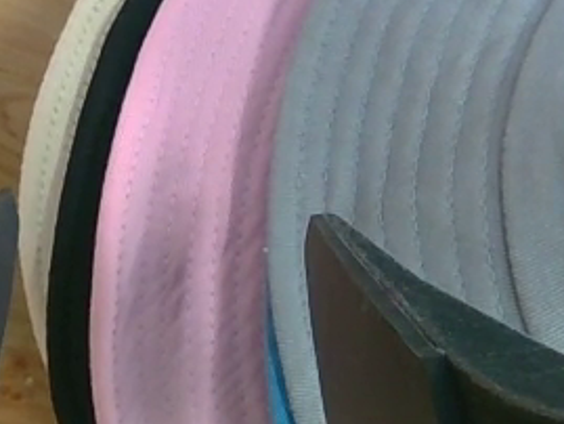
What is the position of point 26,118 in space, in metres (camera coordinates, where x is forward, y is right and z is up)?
(0.310, -0.100, 0.036)

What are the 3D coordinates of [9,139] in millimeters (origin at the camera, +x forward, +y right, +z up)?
(303, -104, 27)

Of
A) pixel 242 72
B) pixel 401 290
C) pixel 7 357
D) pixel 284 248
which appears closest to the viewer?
pixel 401 290

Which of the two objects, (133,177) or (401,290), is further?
(133,177)

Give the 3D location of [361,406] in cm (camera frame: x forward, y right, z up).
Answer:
(11.0, 1.0, -2.4)

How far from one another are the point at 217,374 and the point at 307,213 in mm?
46

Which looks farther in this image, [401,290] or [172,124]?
[172,124]

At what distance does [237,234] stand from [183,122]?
30 millimetres

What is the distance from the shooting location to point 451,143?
0.608 feet

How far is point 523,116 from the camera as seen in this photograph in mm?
179

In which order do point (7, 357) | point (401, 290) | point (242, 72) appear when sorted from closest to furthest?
point (401, 290), point (242, 72), point (7, 357)

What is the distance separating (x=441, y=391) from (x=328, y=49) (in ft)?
0.42

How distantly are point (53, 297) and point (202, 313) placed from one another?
0.125 feet

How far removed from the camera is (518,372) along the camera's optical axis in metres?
0.08

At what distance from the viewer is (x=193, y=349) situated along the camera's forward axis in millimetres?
199

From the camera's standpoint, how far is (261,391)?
7.84 inches

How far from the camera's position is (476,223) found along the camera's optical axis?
0.18m

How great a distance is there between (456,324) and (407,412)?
1.3 cm

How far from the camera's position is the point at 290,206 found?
0.615 ft

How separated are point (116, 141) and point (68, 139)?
0.053 ft

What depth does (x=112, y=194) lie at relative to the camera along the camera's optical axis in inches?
7.65

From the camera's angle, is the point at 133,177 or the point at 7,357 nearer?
the point at 133,177

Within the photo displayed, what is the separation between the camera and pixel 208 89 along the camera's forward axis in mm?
204
